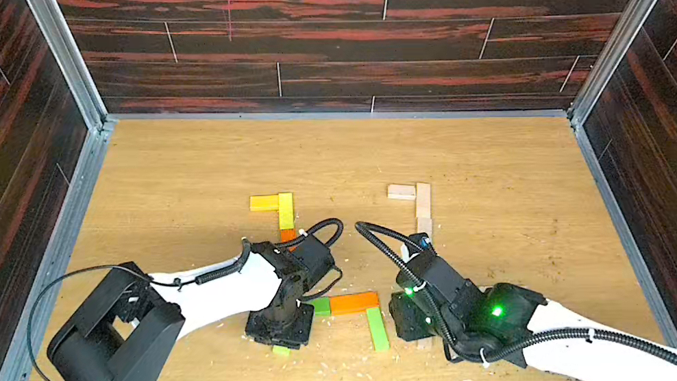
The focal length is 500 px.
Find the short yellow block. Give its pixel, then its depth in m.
(258, 204), 1.040 m
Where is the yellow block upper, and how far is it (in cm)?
(285, 222), 101.8 cm
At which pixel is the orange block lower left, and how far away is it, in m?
(360, 301), 0.902 m
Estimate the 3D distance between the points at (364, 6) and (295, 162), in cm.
36.6
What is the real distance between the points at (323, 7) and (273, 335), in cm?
62.1
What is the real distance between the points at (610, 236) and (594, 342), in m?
0.611
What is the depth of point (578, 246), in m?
0.996
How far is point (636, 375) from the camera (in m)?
0.466
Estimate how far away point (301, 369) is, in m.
0.854
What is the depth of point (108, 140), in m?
1.211
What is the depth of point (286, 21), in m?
1.027
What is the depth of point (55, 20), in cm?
101.4
